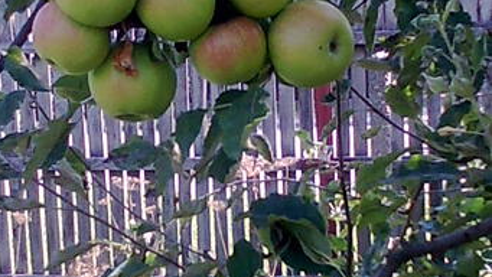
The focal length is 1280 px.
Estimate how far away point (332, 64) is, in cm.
106.9
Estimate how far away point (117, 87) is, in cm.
106.3
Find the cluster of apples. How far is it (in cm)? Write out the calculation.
Location: (179, 16)
Endpoints: (44, 7), (349, 31)
Size in pixels = √((349 − 44)² + (31 − 7)²) = 306 px
True size ≈ 24.7 cm
Distance = focal length × true size / size in pixels = 1280 × 24.7 / 306 = 103.3 cm
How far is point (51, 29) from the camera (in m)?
1.05
